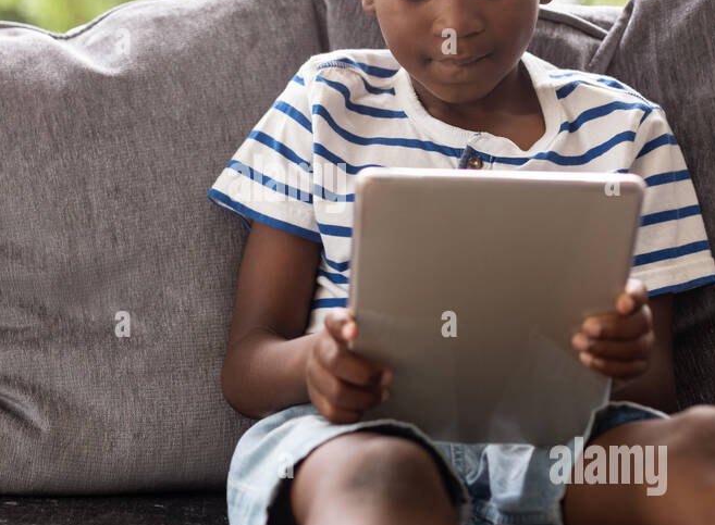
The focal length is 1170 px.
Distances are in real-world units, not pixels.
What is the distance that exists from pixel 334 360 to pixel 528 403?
0.55ft

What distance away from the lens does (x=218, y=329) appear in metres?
1.26

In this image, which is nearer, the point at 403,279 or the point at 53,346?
the point at 403,279

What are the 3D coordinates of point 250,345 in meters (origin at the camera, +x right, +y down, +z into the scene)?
(-0.11, 0.08, 1.17)

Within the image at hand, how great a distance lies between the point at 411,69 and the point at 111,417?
48 cm

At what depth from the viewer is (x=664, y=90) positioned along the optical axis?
1.34 meters

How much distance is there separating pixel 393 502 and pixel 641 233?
0.46 m

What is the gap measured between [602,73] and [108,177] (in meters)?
0.58

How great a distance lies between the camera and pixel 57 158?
126cm

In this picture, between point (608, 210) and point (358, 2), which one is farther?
point (358, 2)

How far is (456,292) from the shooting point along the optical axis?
35.6 inches

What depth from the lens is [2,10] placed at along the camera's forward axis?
9.46 feet

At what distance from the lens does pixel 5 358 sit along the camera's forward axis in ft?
4.08

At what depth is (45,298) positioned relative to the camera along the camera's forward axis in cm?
125

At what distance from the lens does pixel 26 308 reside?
1.25m

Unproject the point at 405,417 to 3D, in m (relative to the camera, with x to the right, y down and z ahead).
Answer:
(0.04, 0.13, 1.00)

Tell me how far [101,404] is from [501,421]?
1.51 ft

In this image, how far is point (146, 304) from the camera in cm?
126

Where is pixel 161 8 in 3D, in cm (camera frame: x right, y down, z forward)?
(-24, -31, 139)

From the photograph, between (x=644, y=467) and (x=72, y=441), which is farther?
(x=72, y=441)

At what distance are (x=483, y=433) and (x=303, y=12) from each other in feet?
1.99
